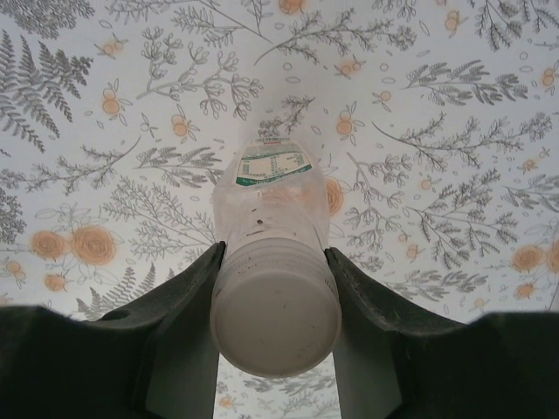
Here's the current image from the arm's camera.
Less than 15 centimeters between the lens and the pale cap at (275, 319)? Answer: Yep.
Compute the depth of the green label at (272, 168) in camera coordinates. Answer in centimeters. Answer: Looks like 18.4 centimeters.
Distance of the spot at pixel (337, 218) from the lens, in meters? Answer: The spot at pixel (337, 218) sits about 0.321 meters away.
